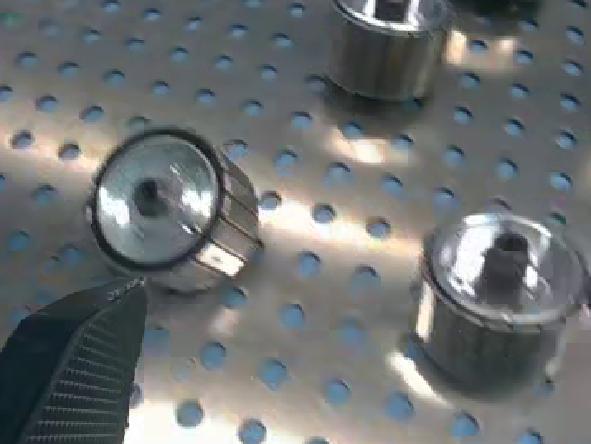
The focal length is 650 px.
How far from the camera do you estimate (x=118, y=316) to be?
88 mm

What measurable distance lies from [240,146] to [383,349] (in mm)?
76

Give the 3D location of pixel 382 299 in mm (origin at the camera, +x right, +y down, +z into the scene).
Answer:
(23, 20, 173)

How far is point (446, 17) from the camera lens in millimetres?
191

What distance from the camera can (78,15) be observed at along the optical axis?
22.6 cm

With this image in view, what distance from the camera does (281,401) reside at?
158mm

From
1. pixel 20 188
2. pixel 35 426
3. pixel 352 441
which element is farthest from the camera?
pixel 20 188

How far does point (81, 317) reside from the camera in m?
0.079

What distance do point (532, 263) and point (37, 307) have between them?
123 mm

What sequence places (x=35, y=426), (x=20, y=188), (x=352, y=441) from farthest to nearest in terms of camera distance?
(x=20, y=188) → (x=352, y=441) → (x=35, y=426)

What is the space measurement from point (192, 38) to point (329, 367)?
0.402ft

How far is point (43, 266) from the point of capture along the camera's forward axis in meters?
0.176

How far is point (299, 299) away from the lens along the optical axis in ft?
0.566

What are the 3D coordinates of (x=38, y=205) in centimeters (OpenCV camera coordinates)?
(-7.3, -0.5, 18.7)

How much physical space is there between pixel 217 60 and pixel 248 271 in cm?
8.1

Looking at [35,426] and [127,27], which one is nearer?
[35,426]

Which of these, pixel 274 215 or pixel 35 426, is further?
pixel 274 215

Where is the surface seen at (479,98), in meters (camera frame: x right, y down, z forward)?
(0.059, -0.040, 0.212)

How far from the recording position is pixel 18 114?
0.203 metres

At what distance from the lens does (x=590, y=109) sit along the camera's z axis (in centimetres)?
21.0

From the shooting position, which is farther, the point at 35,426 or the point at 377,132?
the point at 377,132

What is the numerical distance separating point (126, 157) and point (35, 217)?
42 mm

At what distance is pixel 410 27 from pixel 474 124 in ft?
0.133
